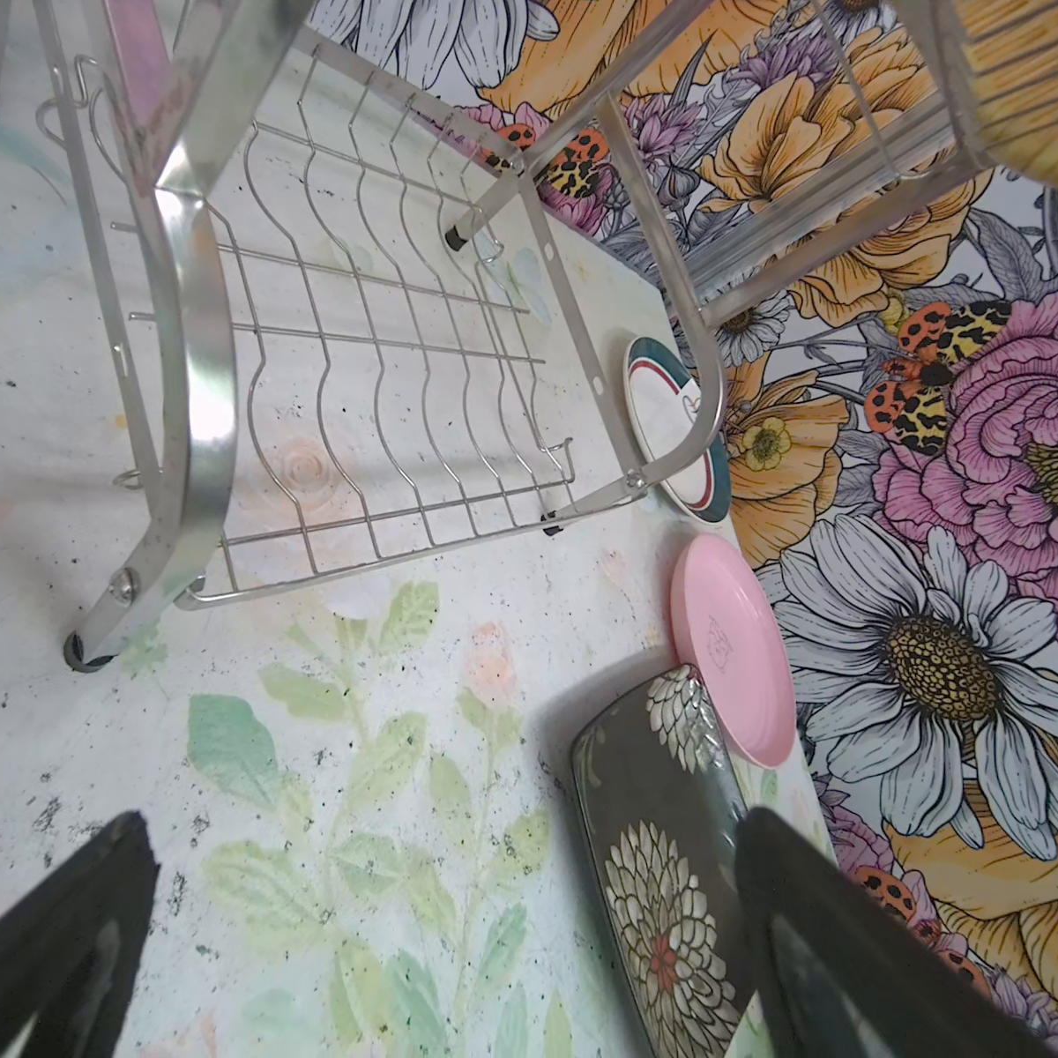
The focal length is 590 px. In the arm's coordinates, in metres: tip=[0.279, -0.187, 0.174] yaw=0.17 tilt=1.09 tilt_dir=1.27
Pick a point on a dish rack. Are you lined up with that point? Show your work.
Dish rack: at (205, 402)
Where the gripper would land if it went straight down: (136, 829)
Gap right in the picture ≈ -0.043 m (measured in the arm's xy plane; from this camera angle, the point appears right of the landing spot)
Gap up in the picture ≈ 0.077 m
Picture right, in the arm's axes = (cos(yaw), sin(yaw)) = (cos(0.17), sin(0.17)) = (0.986, 0.169)
Picture up, in the arm's axes = (-sin(yaw), cos(yaw)) = (-0.169, 0.986)
Move = gap right · picture right + gap up · picture up = -0.043 · (0.986, 0.169) + 0.077 · (-0.169, 0.986) = (-0.055, 0.069) m
Goal = tip + move = (0.279, -0.187) + (-0.055, 0.069) = (0.224, -0.118) m
Distance to move = √((-0.055)² + 0.069²) = 0.088 m
Lined up (within 0.02 m)? 0.088 ≥ 0.02, so no
